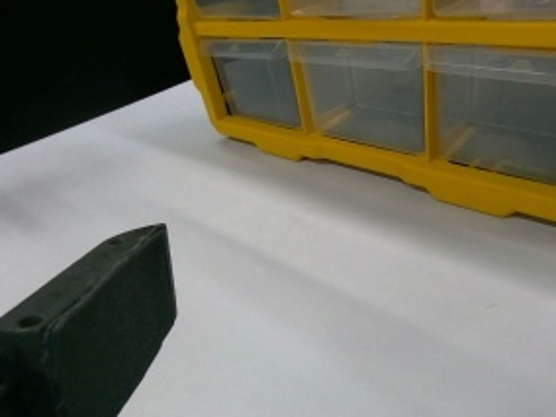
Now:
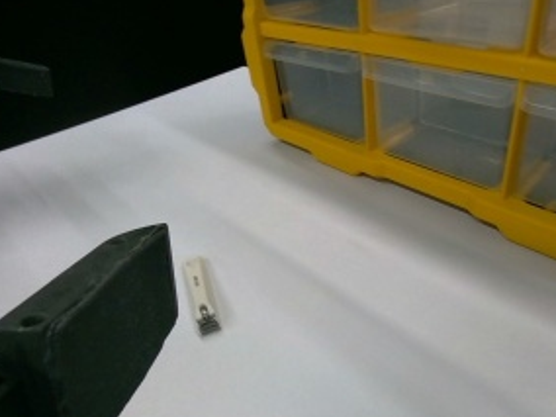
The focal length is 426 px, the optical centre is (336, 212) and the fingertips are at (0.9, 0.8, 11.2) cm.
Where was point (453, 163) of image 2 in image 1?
[383, 136]
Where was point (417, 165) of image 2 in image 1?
[351, 141]
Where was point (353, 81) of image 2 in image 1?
[284, 68]
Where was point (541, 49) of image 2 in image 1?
[436, 12]
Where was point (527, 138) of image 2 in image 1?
[440, 97]
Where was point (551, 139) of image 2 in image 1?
[472, 105]
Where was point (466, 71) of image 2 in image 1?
[378, 42]
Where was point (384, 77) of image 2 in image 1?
[308, 58]
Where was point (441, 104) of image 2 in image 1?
[377, 88]
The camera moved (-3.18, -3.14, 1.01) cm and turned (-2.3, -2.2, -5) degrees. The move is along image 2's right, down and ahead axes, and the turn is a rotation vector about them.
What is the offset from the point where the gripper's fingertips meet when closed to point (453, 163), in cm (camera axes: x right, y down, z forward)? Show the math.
Same point in image 1: (383, 136)
Lens distortion: small
Without the rotation = (383, 136) rotated by (2.3, 2.2, 5) degrees = (407, 123)
Shift in x = 407 - 453 = -46 px
Pixels from centre = 407 - 336 = 71 px
Depth = (focal length * move right - pixels from centre * move ahead) / shift = (426 * (-3.18) - 71 * 1.01) / (-46) = (-1354.68 - 71.71) / (-46) = -1426.39 / (-46) = 31.0 cm
Right of the camera = (x - centre x) * depth / focal length = (453 - 336) * 31.0 / 426 = 8.5 cm
Down from the camera = (y - centre y) * depth / focal length = (163 - 212) * 31.0 / 426 = -3.6 cm
From the fingertips = (right, down, depth) - fingertips = (8.5, -3.6, 31.0) - (0.9, 0.8, 11.2) = (7.6, -4.4, 19.8) cm
If I closed now, would that point be between the fingertips? no
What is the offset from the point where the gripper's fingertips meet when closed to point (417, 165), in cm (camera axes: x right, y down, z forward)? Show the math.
Same point in image 1: (351, 141)
Lens distortion: small
Without the rotation = (351, 141) rotated by (2.3, 2.2, 5) degrees = (375, 125)
Shift in x = 375 - 417 = -42 px
Pixels from centre = 375 - 336 = 39 px
Depth = (focal length * move right - pixels from centre * move ahead) / shift = (426 * (-3.18) - 39 * 1.01) / (-42) = (-1354.68 - 39.39) / (-42) = -1394.07 / (-42) = 33.2 cm
Right of the camera = (x - centre x) * depth / focal length = (417 - 336) * 33.2 / 426 = 6.3 cm
Down from the camera = (y - centre y) * depth / focal length = (165 - 212) * 33.2 / 426 = -3.7 cm
From the fingertips = (right, down, depth) - fingertips = (6.3, -3.7, 33.2) - (0.9, 0.8, 11.2) = (5.4, -4.5, 22.0) cm
If I closed now, would that point be between the fingertips? no
